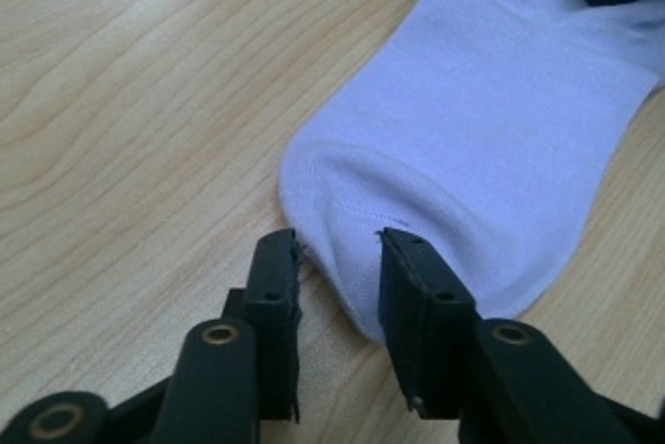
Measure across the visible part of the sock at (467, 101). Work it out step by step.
Real size ≈ 8.2 cm
Endpoints: (396, 35), (587, 213)
Apparent size = sqrt((587 - 396)^2 + (213 - 35)^2) = 261 px
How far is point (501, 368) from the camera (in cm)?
6.0
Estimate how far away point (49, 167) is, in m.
0.120
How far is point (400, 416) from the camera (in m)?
0.101
